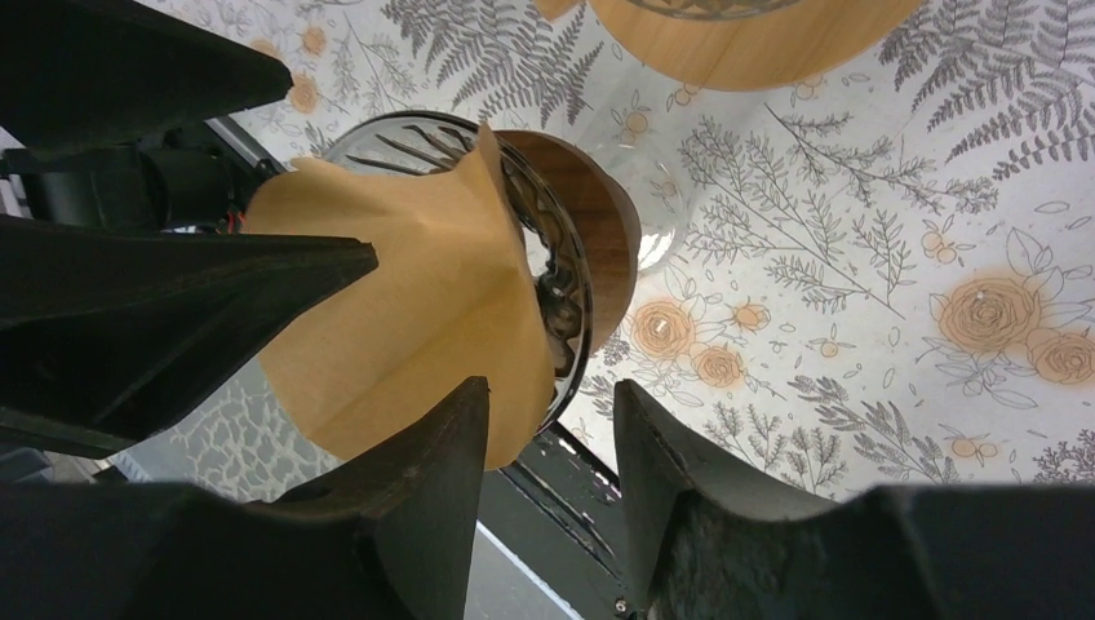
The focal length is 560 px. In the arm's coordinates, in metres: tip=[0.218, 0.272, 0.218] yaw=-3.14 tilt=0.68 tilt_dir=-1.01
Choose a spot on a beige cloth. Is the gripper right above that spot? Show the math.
Beige cloth: at (431, 323)
Spot straight below the gripper: (565, 370)
Offset right in the picture ≈ -0.041 m
Offset up in the picture ≈ 0.010 m
Picture right, in the arm's axes = (cos(yaw), sin(yaw)) = (cos(-3.14), sin(-3.14)) = (-1.000, -0.002)
Picture up, in the arm's axes = (-sin(yaw), cos(yaw)) = (0.002, -1.000)
Move = offset right × picture right + offset up × picture up = -0.041 × (-1.000, -0.002) + 0.010 × (0.002, -1.000) = (0.041, -0.010) m
Goal = tip + move = (0.218, 0.272) + (0.041, -0.010) = (0.259, 0.262) m
Distance to move = √(0.041² + (-0.010)²) = 0.042 m
Lined up (within 0.02 m)? 0.042 ≥ 0.02, so no
